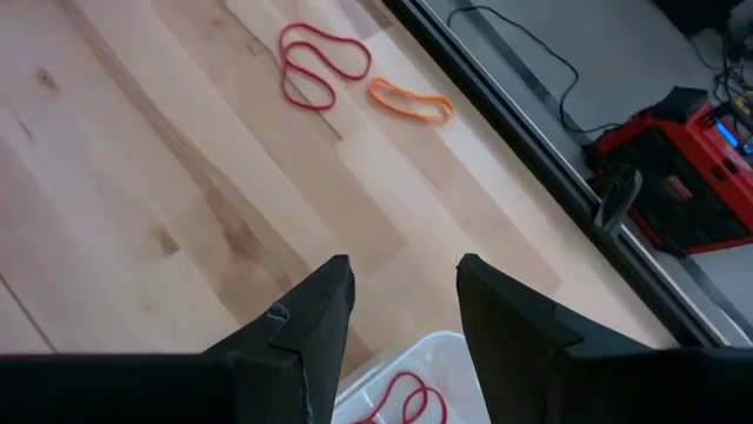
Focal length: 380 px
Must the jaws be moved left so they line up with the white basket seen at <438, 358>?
nope
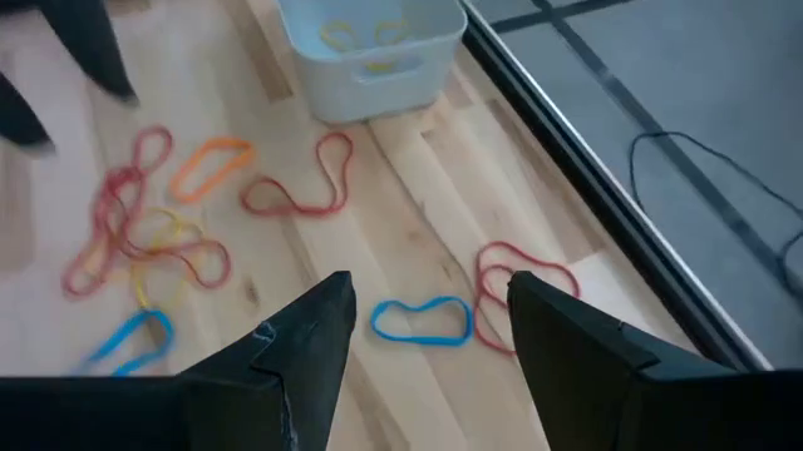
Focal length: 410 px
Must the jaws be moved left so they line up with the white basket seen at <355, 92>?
yep
